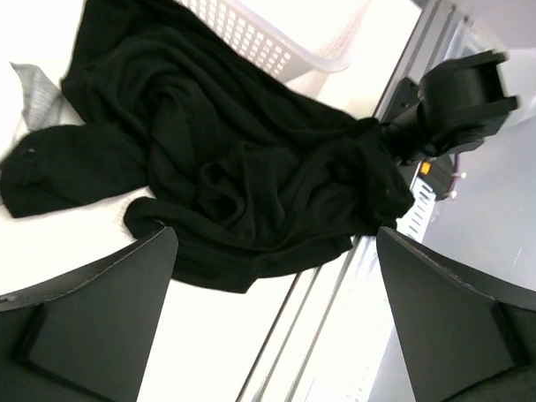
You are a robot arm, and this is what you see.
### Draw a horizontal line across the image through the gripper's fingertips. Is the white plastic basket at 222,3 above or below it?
above

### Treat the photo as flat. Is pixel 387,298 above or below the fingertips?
below

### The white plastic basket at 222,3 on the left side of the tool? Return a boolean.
true

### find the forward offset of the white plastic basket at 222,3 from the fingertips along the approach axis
23.8 cm

